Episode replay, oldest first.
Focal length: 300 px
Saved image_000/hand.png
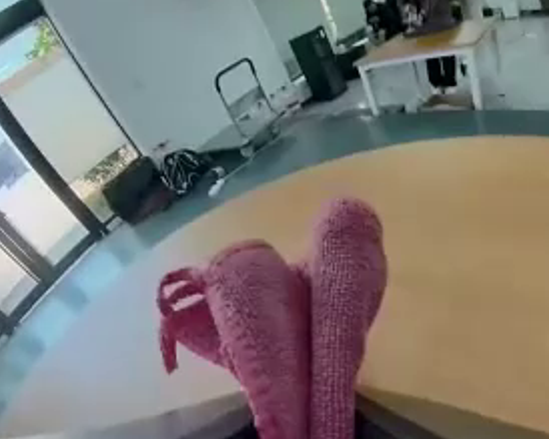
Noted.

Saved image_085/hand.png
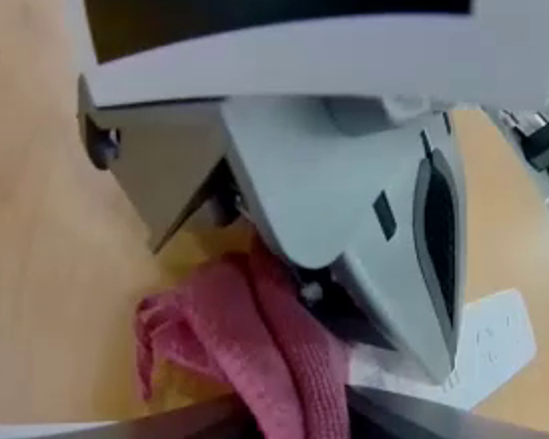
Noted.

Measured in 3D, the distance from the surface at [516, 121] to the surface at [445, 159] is 4.6 metres.
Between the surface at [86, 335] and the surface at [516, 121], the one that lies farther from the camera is the surface at [516, 121].
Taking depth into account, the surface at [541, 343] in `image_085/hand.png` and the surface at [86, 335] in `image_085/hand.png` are 0.4 metres apart.
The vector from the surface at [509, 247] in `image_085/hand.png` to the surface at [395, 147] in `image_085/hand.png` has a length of 0.3 metres.
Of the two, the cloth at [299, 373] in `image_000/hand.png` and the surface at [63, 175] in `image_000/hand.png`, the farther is the surface at [63, 175] in `image_000/hand.png`.
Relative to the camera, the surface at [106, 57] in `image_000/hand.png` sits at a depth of 3.2 metres.
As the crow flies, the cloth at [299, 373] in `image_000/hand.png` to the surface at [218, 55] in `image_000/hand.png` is 4.5 metres.
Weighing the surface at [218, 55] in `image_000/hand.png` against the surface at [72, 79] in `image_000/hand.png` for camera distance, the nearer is the surface at [72, 79] in `image_000/hand.png`.
